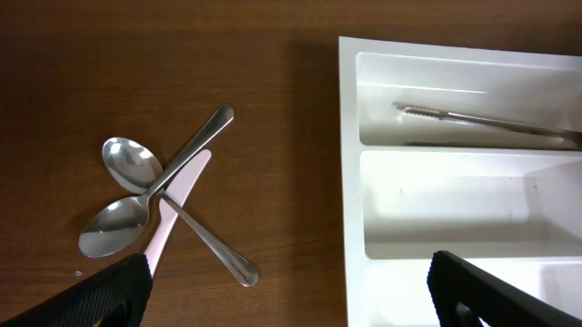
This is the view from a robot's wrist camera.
In which direction and by how much should the end effector translate sideways to align with the metal utensil @ (118, 223)? Measure in cm. Tell me briefly.
=> Estimate: 15.9 cm left.
How far to go forward till I'm level with the white container @ (484, 203)? Measure in cm. Tell me briefly.
=> 20.3 cm forward.
Relative to where the hand is now, is the white container @ (484, 203) left or right? Tell me briefly.
=> Confirmed: right.
How far does the arm still need to advance before the fingertips are even with the metal utensil @ (118, 223)? Measure in cm. Tell me briefly.
=> About 14.6 cm, forward only.
